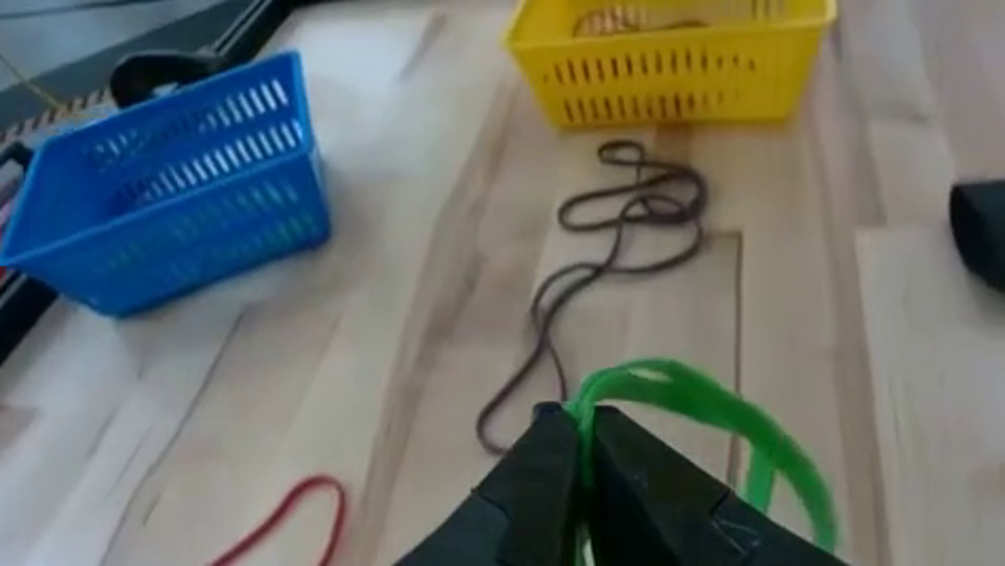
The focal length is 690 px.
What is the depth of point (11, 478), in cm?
29.3
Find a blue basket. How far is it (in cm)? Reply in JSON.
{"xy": [182, 163], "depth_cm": 39.9}
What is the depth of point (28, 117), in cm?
262.8
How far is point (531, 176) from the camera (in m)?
0.351
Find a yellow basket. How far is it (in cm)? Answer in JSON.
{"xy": [712, 45], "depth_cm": 30.5}
